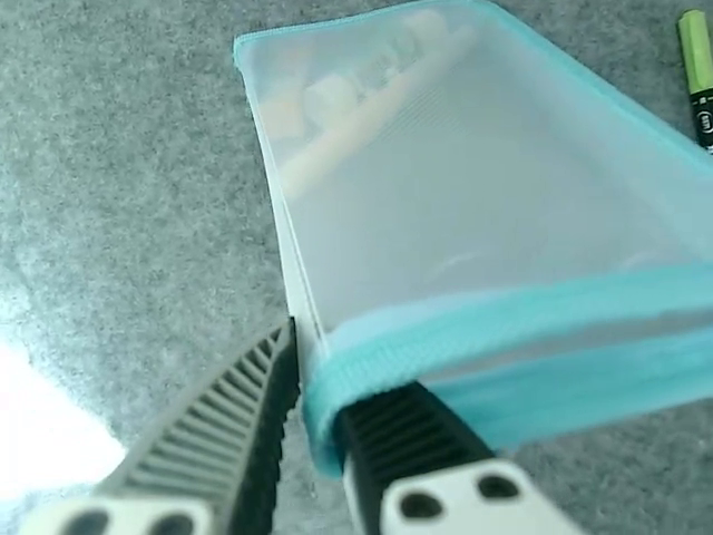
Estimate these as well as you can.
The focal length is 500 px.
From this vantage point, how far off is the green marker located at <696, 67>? 9.2 inches
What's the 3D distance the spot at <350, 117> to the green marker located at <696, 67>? 6.4 inches
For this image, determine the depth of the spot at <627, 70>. 9.5 inches
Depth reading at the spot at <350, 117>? 9.1 inches
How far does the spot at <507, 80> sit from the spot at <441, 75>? 1.2 inches
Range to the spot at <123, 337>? 9.8 inches
